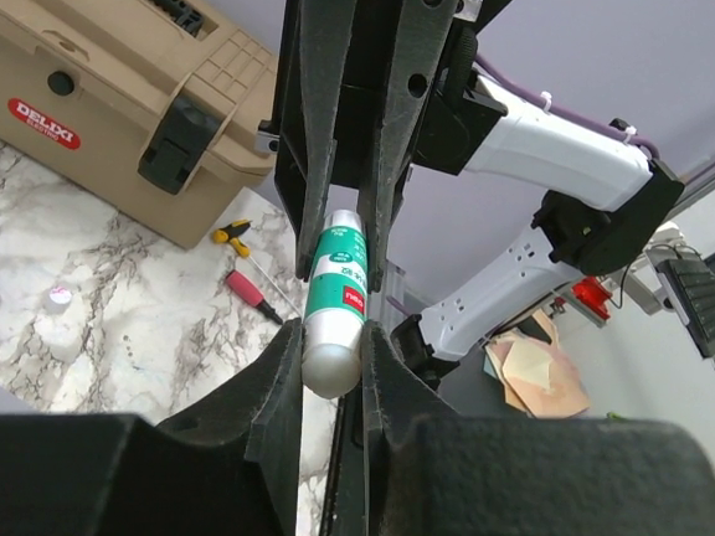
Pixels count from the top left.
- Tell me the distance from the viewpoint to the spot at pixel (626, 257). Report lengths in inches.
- About 18.7 in.
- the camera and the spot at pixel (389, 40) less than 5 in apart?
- Nope
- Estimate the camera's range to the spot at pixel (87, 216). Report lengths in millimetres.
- Estimated at 582 mm.
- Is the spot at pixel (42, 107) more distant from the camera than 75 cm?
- Nope
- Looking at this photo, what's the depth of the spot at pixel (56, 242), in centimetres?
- Looks like 53.5 cm.
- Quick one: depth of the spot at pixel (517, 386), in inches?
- Depth: 35.8 in.
